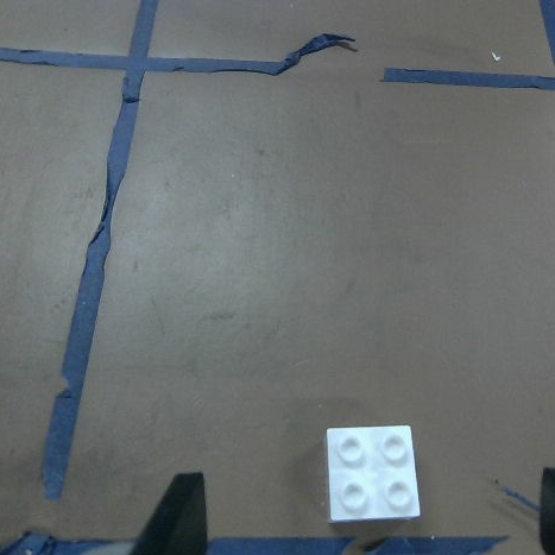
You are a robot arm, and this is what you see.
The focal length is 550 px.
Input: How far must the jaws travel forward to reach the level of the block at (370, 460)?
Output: 4.0 centimetres
